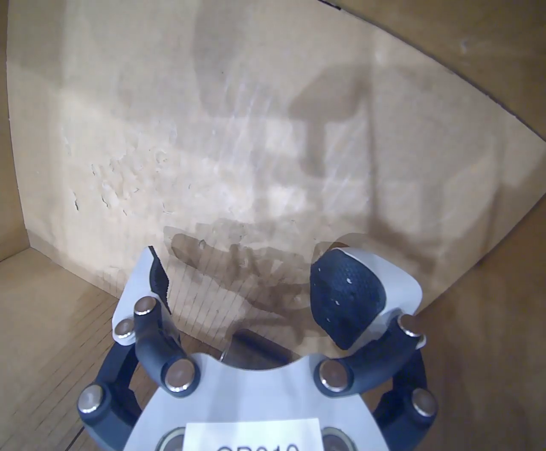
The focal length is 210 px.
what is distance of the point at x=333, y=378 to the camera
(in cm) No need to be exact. Somewhere near 6 centimeters.
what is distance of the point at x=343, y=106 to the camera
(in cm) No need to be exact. Somewhere near 11 centimeters.
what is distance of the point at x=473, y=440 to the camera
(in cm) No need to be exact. Somewhere near 10 centimeters.
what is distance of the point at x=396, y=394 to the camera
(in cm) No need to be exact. Somewhere near 8 centimeters.
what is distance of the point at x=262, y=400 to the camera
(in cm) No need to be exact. Somewhere near 6 centimeters.
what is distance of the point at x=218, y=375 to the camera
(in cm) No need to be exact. Somewhere near 7 centimeters.
